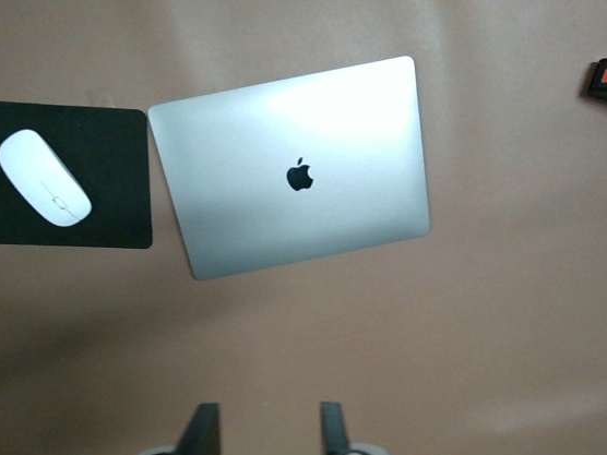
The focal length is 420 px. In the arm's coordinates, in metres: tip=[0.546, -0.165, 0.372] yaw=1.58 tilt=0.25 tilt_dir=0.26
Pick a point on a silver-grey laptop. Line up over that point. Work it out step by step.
Silver-grey laptop: at (301, 168)
Going straight down, the gripper lands at: (268, 220)
Offset right in the picture ~ 0.041 m
Offset up in the picture ~ 0.062 m
Picture right, in the arm's axes = (cos(yaw), sin(yaw)) = (cos(1.58), sin(1.58)) = (-0.009, 1.000)
Picture up, in the arm's axes = (-sin(yaw), cos(yaw)) = (-1.000, -0.009)
Move = offset right * picture right + offset up * picture up = 0.041 * (-0.009, 1.000) + 0.062 * (-1.000, -0.009) = (-0.062, 0.040) m
Goal = tip + move = (0.546, -0.165) + (-0.062, 0.040) = (0.484, -0.125) m
Distance to move = sqrt((-0.062)**2 + 0.040**2) = 0.074 m
Lined up to begin with (within 0.02 m)? 0.074 >= 0.02, so no
